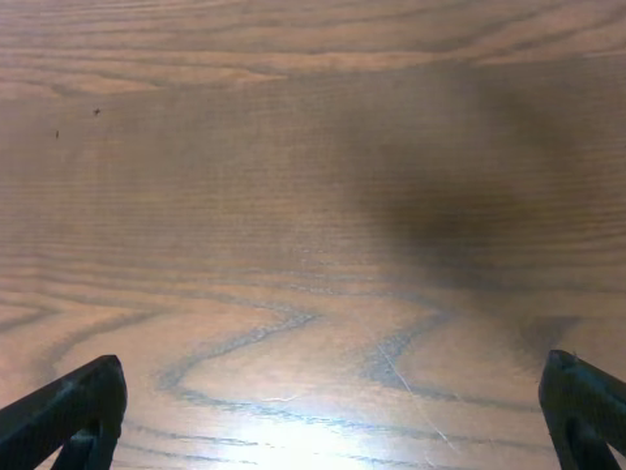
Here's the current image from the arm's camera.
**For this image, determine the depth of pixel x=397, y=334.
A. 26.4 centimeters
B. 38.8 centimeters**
A

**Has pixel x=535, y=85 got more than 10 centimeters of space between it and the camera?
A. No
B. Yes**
B

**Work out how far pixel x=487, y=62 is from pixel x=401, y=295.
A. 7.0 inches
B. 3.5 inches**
A

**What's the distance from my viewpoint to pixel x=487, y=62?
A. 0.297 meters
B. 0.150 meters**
A

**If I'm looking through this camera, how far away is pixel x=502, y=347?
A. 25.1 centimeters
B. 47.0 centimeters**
A

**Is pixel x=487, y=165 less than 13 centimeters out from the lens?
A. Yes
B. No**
B

